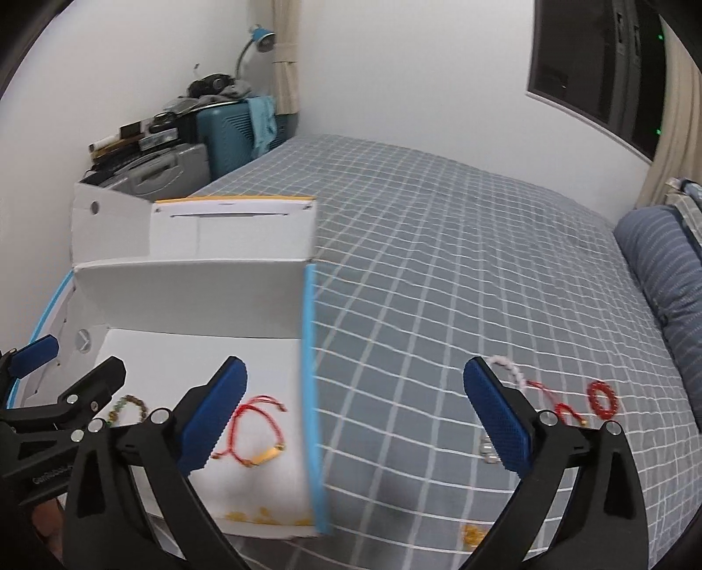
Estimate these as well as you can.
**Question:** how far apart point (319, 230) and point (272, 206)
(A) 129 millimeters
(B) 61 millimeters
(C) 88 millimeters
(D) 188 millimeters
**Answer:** A

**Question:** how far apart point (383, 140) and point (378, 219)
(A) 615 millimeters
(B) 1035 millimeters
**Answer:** A

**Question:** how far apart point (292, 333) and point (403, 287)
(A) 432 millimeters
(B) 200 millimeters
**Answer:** B

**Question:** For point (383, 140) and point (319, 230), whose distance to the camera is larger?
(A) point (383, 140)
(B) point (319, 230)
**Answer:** A

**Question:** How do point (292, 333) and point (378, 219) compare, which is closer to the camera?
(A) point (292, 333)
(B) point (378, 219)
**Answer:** A

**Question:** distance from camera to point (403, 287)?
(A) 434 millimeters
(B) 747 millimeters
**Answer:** A

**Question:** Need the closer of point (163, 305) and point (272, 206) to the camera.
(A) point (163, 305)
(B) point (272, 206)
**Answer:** A

